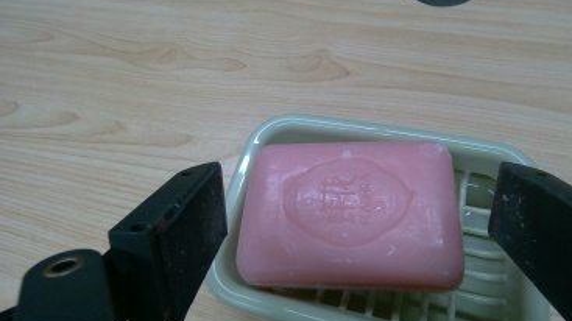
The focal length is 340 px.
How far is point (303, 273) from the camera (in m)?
0.113
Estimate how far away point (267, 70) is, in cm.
21.2
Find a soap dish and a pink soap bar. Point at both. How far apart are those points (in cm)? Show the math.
Soap dish: at (485, 318), depth: about 11.8 cm
Pink soap bar: at (349, 225), depth: about 11.5 cm
Gap in the image plane: about 5.8 cm
Depth gap = 11.8 - 11.5 = 0.3 cm
Distance = sqrt(gap in the image plane^2 + depth gap^2) = sqrt(5.8^2 + 0.3^2) = 5.8 cm
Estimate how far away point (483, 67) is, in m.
0.193
